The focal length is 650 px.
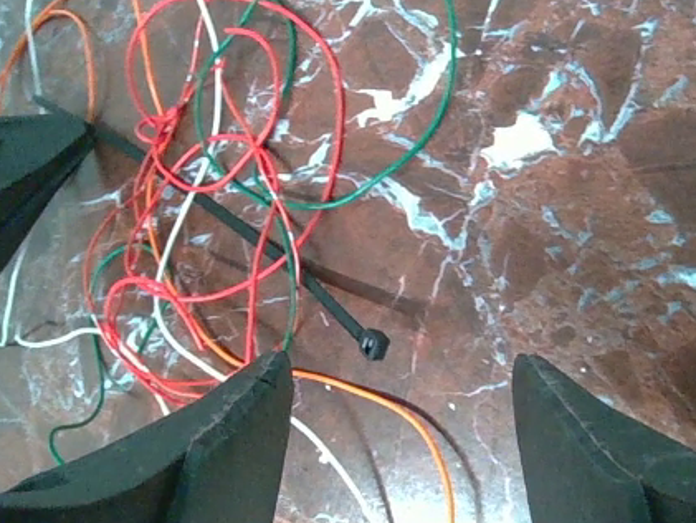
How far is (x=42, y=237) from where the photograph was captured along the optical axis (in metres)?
0.345

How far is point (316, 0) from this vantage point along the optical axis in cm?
23.7

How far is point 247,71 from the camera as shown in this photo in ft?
0.843

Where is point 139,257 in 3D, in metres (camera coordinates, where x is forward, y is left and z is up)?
(0.292, 0.090, 0.002)

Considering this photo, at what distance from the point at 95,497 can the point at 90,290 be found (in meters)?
0.269

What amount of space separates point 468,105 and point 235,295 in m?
0.115

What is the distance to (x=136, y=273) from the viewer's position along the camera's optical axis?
0.291m

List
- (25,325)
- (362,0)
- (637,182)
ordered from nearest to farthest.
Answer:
(637,182) < (362,0) < (25,325)

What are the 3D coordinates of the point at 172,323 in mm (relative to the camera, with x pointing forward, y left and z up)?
(276, 72, -26)

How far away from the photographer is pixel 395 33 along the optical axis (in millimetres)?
214

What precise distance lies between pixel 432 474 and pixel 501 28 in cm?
13.5

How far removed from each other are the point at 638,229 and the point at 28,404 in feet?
1.019

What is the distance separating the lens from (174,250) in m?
0.278

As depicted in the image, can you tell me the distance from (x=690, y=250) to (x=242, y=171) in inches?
6.47

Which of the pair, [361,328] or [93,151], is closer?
[361,328]

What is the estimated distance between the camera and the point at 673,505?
58mm

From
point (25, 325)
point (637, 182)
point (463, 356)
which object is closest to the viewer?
point (637, 182)

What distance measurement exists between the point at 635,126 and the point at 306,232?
11.4 cm

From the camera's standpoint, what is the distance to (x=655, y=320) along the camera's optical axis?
0.516 feet

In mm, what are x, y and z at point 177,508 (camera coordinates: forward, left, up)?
(78, 20, -29)

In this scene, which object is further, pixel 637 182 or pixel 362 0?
pixel 362 0

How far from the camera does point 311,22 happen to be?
0.781 feet

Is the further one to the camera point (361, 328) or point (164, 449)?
point (361, 328)
